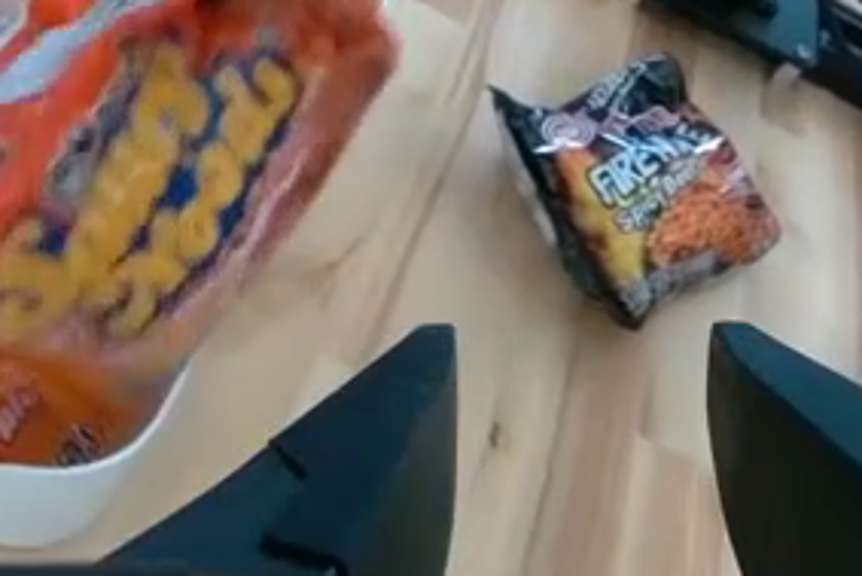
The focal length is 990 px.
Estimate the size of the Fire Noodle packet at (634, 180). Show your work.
Real span ≈ 10.8 cm
Opposite edges: (586, 92), (692, 285)
Apparent span = sqrt((692 - 586)^2 + (285 - 92)^2) = 220 px
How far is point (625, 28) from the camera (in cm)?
58.5
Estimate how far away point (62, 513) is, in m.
0.264
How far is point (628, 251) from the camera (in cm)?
41.7
